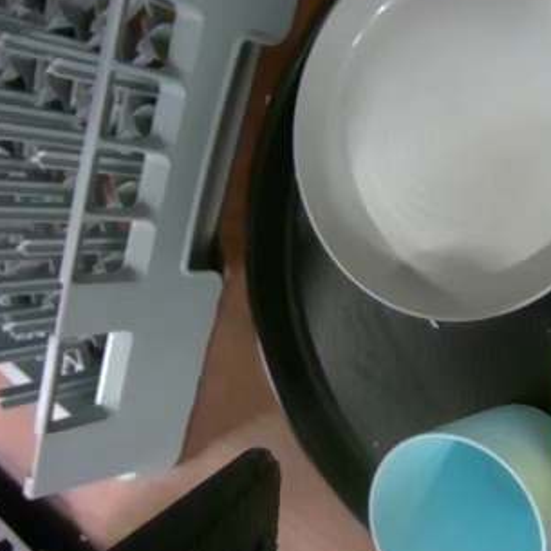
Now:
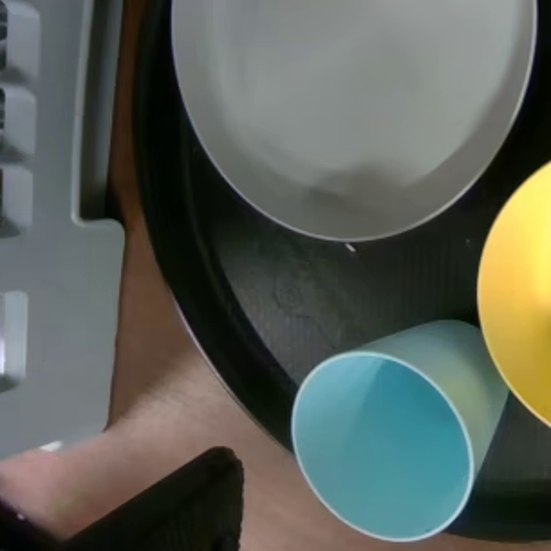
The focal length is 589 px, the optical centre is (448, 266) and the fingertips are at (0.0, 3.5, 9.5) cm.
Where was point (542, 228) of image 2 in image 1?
out of view
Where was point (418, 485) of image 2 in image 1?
out of view
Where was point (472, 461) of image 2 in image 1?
out of view
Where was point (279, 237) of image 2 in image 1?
[367, 307]
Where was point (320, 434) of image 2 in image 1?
[395, 511]
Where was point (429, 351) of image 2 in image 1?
[510, 439]
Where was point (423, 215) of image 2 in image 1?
[511, 304]
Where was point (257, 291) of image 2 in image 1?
[339, 355]
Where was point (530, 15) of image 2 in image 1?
out of view
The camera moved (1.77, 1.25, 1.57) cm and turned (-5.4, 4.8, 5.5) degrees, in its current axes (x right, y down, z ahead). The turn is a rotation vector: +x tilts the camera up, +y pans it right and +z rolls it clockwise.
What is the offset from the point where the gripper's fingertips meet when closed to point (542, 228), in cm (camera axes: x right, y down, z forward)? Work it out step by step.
In image 1: out of view, so can't triangulate
Depth ≈ 24.4 cm
Right of the camera = (x − centre x) × depth / focal length = (542 − 448) × 24.4 / 589 = 3.9 cm
Down from the camera = (y − centre y) × depth / focal length = (228 − 266) × 24.4 / 589 = -1.6 cm
From the fingertips = (right, down, depth) − fingertips = (3.9, -1.6, 24.4) − (0.0, 3.5, 9.5) = (3.9, -5.1, 14.9) cm
Would the fingertips close on that exact spot? no
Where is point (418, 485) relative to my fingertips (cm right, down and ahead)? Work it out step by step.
In image 1: out of view, so can't triangulate
Depth ≈ 24.0 cm
Right of the camera = (x − centre x) × depth / focal length = (418 − 448) × 24.0 / 589 = -1.2 cm
Down from the camera = (y − centre y) × depth / focal length = (485 − 266) × 24.0 / 589 = 8.9 cm
From the fingertips = (right, down, depth) − fingertips = (-1.2, 8.9, 24.0) − (0.0, 3.5, 9.5) = (-1.2, 5.4, 14.5) cm
Would the fingertips close on that exact spot? no
